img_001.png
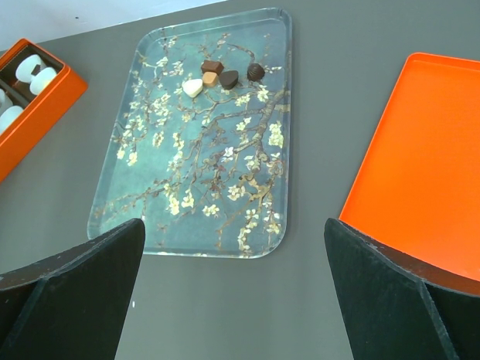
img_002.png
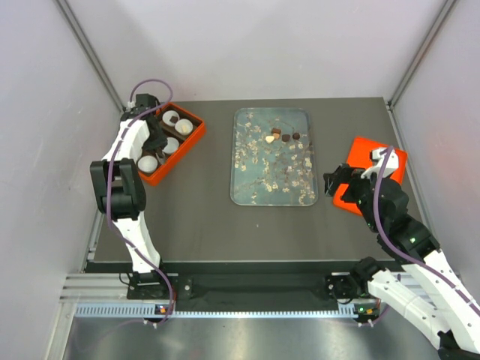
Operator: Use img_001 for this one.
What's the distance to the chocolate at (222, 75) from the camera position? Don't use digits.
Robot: fifty-one centimetres
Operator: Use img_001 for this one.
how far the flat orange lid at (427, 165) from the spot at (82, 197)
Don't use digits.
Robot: fifty-three centimetres
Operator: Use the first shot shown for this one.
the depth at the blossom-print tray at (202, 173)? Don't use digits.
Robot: forty-six centimetres
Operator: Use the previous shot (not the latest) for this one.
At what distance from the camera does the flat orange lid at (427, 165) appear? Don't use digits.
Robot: thirty-eight centimetres
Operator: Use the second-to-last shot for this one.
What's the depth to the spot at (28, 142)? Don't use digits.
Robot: fifty-nine centimetres
